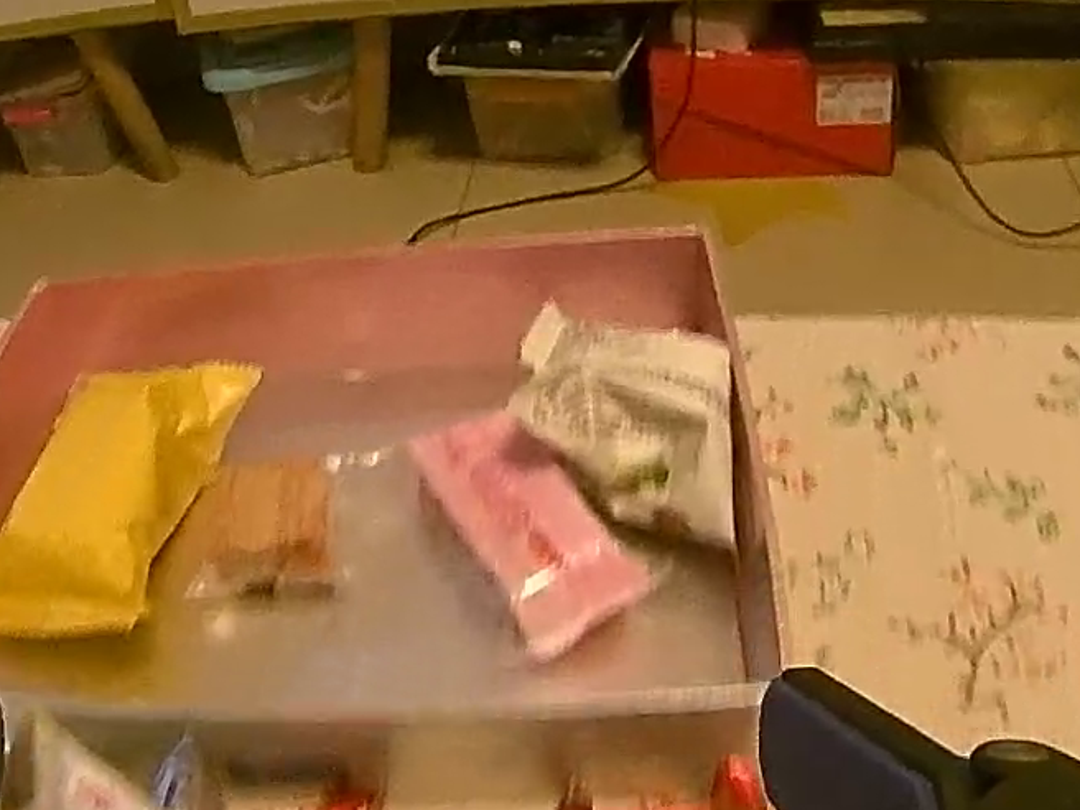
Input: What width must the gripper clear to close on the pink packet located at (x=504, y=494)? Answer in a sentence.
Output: A gripper closing on the pink packet located at (x=504, y=494) needs an opening of about 3.5 cm.
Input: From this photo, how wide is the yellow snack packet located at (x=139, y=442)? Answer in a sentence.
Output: The yellow snack packet located at (x=139, y=442) measures 4.9 cm across.
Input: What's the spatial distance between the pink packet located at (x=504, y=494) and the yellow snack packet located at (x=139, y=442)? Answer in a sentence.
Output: Measured in 3D, the distance from the pink packet located at (x=504, y=494) to the yellow snack packet located at (x=139, y=442) is 11.5 cm.
